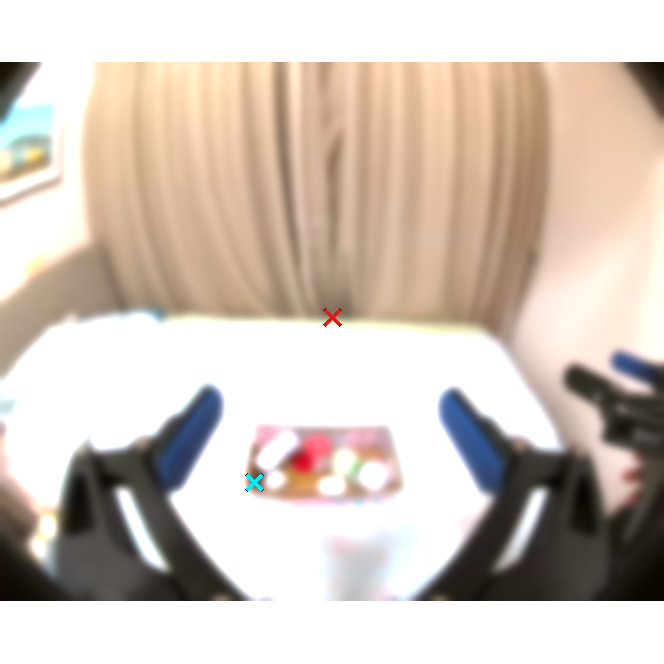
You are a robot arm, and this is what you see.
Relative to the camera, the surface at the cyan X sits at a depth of 44.0 cm.
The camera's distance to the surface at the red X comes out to 118.6 cm.
